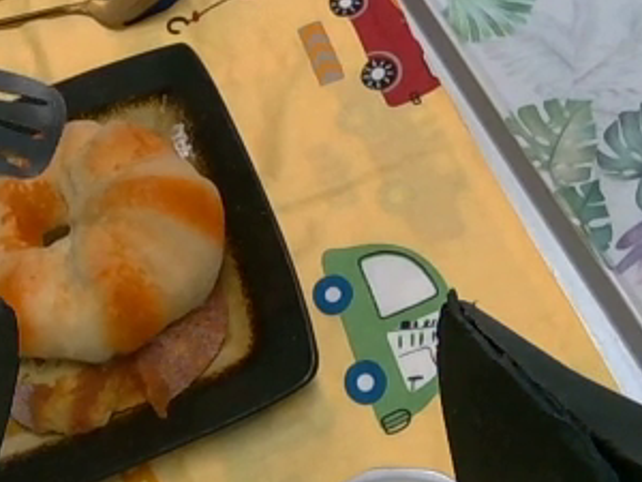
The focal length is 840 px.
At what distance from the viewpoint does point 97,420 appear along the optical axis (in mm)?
353

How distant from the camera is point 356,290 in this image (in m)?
0.385

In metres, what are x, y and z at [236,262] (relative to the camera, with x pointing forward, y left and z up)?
(0.377, 0.039, -0.010)

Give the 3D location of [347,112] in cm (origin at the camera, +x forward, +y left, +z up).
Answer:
(42.4, -1.3, 6.5)

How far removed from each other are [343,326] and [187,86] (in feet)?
0.469

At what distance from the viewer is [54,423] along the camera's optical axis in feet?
1.159

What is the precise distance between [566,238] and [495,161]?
0.050 meters

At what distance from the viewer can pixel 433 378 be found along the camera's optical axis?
0.366m

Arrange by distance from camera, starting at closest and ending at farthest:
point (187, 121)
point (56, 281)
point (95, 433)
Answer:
point (56, 281), point (95, 433), point (187, 121)

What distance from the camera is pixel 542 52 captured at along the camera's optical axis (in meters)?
0.422

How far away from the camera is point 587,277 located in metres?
0.376

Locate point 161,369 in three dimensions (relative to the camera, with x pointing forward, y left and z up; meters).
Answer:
(0.352, 0.068, -0.054)

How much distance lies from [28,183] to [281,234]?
11.4 cm

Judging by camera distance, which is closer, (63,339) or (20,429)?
(63,339)

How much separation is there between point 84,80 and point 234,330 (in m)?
0.157

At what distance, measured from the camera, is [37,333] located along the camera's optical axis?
32.9 cm

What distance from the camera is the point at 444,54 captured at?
431 millimetres

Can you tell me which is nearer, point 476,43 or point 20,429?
point 20,429

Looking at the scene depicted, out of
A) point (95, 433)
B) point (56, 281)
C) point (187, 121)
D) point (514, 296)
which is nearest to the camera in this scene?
point (56, 281)

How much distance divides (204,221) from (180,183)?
1.9cm

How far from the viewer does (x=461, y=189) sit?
0.400 m

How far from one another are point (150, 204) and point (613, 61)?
23.7 cm

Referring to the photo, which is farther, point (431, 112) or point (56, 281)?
point (431, 112)
